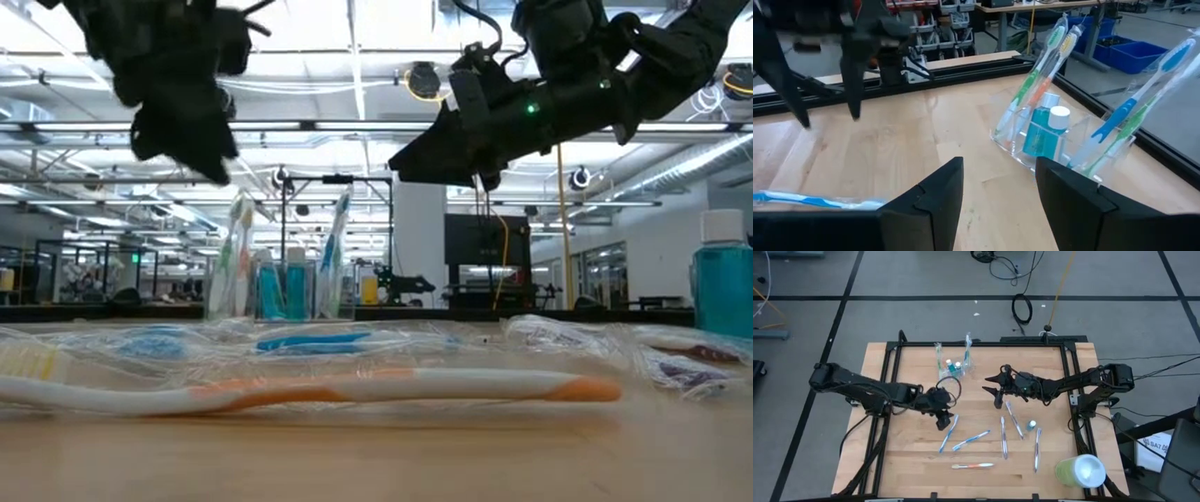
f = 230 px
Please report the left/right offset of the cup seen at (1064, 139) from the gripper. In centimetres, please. Right: 9.6 cm
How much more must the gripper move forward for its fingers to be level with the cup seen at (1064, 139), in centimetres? 15.6 cm
